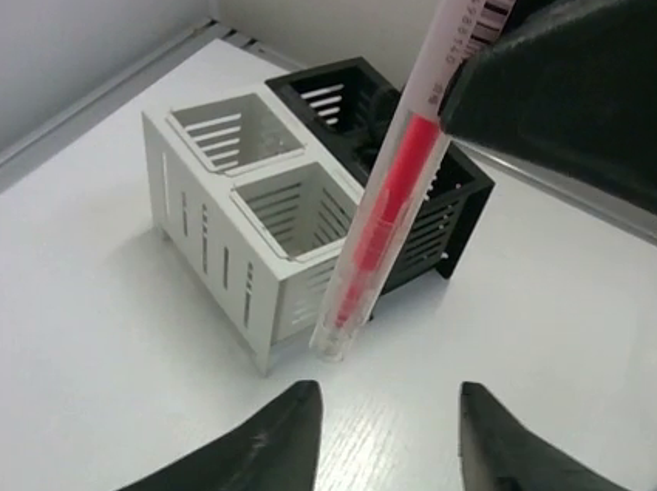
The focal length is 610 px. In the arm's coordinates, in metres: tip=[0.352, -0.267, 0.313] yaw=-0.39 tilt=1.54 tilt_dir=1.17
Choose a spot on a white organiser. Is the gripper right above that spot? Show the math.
White organiser: pixel (254, 199)
Going straight down, the gripper lands at: (387, 393)
Error right in the picture ≈ -0.069 m
Error up in the picture ≈ 0.273 m
Picture right, in the arm's axes = (cos(yaw), sin(yaw)) = (cos(-0.39), sin(-0.39)) = (0.925, -0.380)
Picture up, in the arm's axes = (-sin(yaw), cos(yaw)) = (0.380, 0.925)
Move = error right · picture right + error up · picture up = -0.069 · (0.925, -0.380) + 0.273 · (0.380, 0.925) = (0.040, 0.279) m
Goal = tip + move = (0.352, -0.267) + (0.040, 0.279) = (0.392, 0.012) m
Distance to move = √(0.040² + 0.279²) = 0.282 m
Lined up (within 0.02 m)? 0.282 ≥ 0.02, so no
